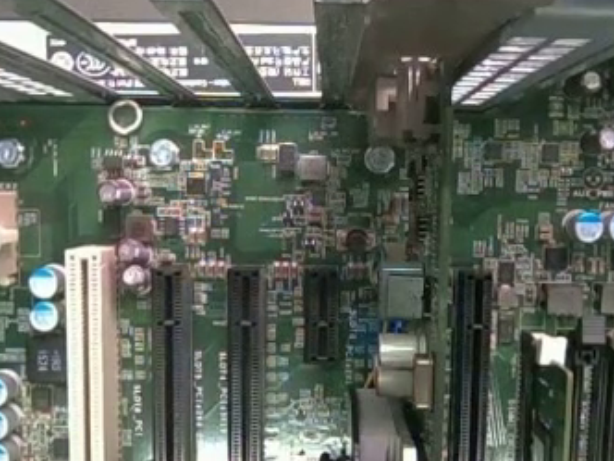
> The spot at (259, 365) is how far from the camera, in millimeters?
The spot at (259, 365) sits 202mm from the camera.
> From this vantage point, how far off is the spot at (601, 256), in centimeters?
From the viewpoint of this photo, the spot at (601, 256) is 19.8cm away.
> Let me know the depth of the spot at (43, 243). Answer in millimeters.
The estimated depth of the spot at (43, 243) from the camera is 202mm.
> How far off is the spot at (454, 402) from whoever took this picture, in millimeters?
Relative to the camera, the spot at (454, 402) sits at a depth of 197mm.
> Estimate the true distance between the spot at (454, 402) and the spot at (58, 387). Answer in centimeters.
distance from the spot at (454, 402) to the spot at (58, 387) is roughly 11.0cm
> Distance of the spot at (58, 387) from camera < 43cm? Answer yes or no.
yes
